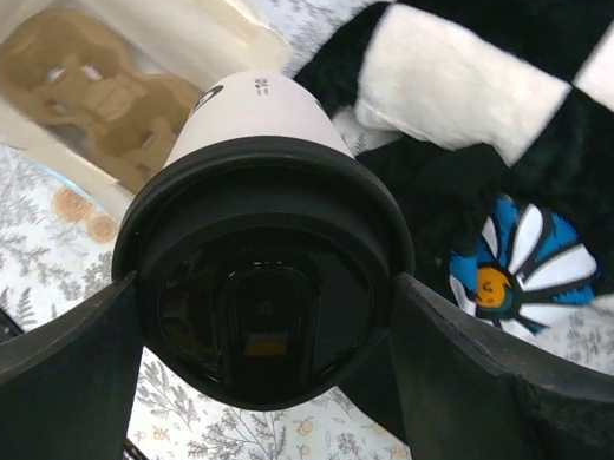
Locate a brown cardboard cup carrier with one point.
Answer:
[82, 84]

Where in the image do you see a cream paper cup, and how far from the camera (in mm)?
(260, 119), 153 mm

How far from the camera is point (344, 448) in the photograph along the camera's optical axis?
1.531ft

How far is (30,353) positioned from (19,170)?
18.82 inches

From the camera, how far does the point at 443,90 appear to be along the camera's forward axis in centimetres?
42.1

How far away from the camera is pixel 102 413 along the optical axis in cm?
10.5

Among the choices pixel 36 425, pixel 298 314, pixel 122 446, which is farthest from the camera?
pixel 298 314

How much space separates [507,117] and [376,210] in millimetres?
317

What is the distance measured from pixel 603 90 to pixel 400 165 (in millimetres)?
172

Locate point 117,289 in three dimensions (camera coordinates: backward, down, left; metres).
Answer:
(-0.123, 0.015, 0.047)

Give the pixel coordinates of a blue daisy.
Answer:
[507,273]

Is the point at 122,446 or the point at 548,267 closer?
the point at 122,446

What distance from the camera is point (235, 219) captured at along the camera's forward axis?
12.2 centimetres

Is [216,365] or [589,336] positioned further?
[589,336]

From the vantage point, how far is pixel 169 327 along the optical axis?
138 millimetres

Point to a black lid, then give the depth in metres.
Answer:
(266, 273), 0.132 metres

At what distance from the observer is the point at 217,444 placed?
1.484 ft

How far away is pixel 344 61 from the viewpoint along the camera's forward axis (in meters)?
0.44

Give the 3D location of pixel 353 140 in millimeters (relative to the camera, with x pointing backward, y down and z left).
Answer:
(-544, -95, -48)

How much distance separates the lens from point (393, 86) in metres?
0.43

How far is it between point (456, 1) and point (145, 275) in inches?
14.54
